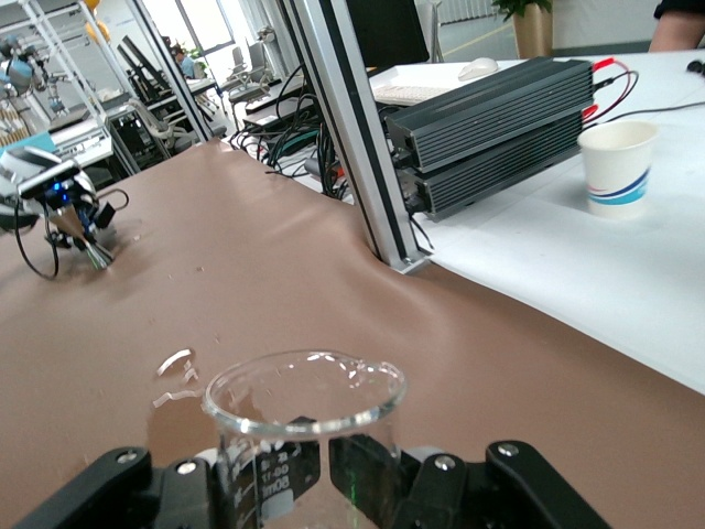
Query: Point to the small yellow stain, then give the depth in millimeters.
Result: Small yellow stain not visible
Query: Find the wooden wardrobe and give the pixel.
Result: Wooden wardrobe not visible
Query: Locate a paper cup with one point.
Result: (618,169)
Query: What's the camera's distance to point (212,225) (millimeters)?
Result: 782
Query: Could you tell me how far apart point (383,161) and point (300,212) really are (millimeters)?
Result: 306
